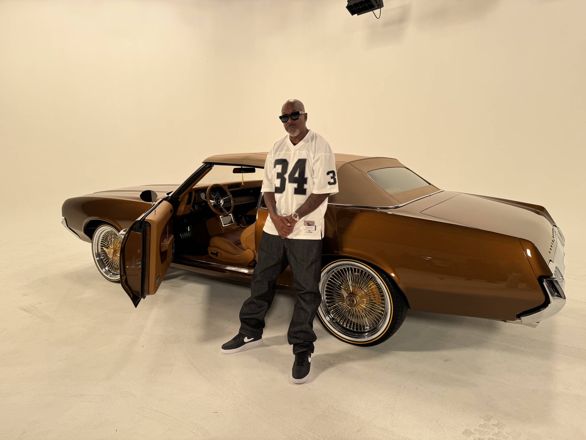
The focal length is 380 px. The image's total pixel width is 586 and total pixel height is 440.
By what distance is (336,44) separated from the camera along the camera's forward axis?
22.5 ft

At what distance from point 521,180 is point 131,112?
7.37 m

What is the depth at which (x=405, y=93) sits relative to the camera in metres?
6.35

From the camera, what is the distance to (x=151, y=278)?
8.89 feet

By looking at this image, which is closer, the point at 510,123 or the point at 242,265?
the point at 242,265

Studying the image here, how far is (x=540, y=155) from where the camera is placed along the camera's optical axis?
5625mm

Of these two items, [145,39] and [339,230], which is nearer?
[339,230]

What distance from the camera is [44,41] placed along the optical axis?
7535 millimetres

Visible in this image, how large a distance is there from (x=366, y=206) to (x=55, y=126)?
7.72m

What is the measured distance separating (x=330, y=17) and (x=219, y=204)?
492 cm

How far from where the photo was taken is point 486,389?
7.25ft

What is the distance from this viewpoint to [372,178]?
2881 mm

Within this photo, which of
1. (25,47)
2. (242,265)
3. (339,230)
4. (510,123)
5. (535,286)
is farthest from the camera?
(25,47)

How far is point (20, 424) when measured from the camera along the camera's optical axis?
1960 millimetres

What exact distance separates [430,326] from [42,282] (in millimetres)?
3716

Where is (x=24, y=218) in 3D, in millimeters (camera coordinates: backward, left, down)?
(-6656, 4676, -22)

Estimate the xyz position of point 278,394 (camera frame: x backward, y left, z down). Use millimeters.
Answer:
(-2186, 86, 995)

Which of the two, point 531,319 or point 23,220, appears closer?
point 531,319

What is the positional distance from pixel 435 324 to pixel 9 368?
2.96 metres

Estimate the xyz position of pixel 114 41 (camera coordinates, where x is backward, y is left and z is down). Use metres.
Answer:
(-7.68, 3.59, -3.59)

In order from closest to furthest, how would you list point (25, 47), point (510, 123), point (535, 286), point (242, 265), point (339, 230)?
point (535, 286) < point (339, 230) < point (242, 265) < point (510, 123) < point (25, 47)

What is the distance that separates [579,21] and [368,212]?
5014mm

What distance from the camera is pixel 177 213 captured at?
3420 mm
